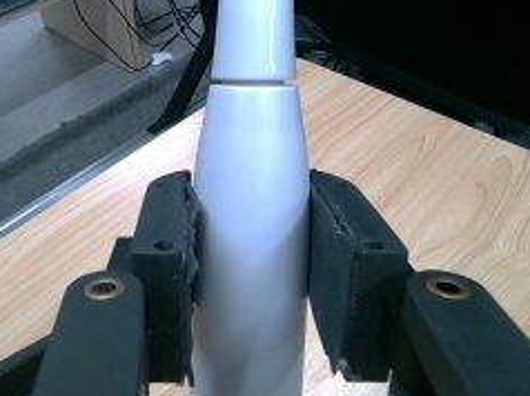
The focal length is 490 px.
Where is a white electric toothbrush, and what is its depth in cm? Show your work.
Pixel: (252, 167)
Endpoints: (196, 183), (307, 186)
Apparent size = sqrt((307 - 196)^2 + (186 - 183)^2) = 111 px
True size ≈ 2.2 cm
Distance = focal length * true size / apparent size = 490 * 2.2 / 111 = 9.7 cm
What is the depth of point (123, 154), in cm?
134.6
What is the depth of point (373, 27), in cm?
124.1
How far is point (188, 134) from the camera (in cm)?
44.6
